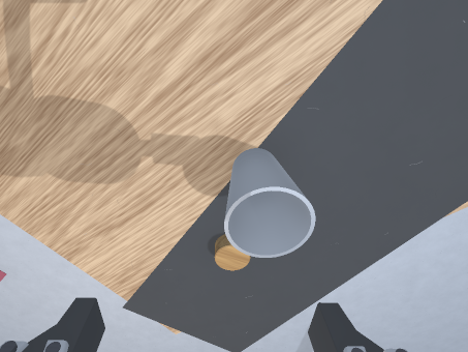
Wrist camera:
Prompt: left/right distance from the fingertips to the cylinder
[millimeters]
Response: 23 millimeters to the right

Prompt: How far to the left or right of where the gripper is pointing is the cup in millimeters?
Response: 53 millimeters to the right

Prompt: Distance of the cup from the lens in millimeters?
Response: ~243 millimeters

